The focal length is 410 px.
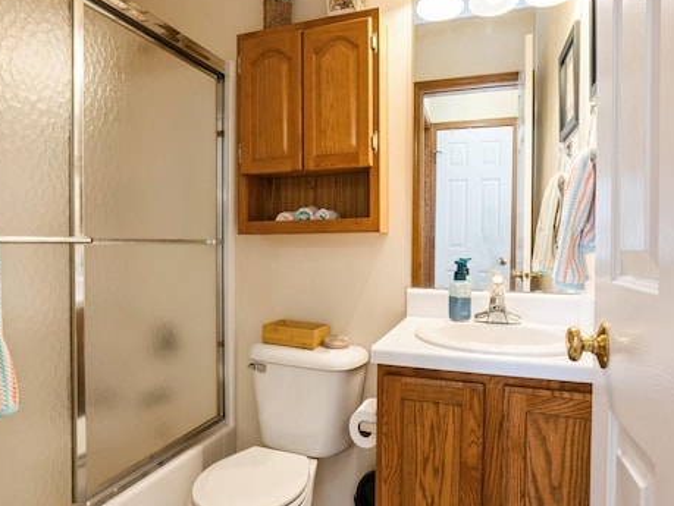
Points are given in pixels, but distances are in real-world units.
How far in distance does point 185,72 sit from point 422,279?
1.24m

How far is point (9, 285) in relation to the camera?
1.13 m

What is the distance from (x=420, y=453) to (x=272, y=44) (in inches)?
59.2

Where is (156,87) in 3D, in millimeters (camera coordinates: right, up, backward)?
(-669, 620, -1529)

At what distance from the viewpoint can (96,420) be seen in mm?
1341

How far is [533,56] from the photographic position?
1408mm

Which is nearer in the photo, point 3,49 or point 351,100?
point 3,49

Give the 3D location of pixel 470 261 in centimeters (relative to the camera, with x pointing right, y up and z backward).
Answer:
(50, -3, -149)

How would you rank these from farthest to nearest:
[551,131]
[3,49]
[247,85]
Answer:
[247,85] → [551,131] → [3,49]

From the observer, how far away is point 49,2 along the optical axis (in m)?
1.15

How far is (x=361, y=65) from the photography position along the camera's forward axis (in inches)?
56.5

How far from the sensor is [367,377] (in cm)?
163

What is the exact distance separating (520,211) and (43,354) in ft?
5.13

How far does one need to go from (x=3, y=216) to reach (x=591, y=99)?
166 centimetres

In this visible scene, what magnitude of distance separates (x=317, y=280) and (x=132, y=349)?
2.32 ft

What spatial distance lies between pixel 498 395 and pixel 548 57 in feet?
3.78

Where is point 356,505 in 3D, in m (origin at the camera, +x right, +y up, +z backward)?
(0.07, -0.90, -1.50)

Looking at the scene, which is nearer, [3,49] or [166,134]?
[3,49]

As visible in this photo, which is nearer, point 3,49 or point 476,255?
point 3,49

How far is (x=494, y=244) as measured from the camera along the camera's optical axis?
1462 millimetres

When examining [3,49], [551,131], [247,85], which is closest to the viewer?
[3,49]

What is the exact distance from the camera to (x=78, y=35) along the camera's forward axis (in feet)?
4.02

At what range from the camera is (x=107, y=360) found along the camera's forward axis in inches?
54.7
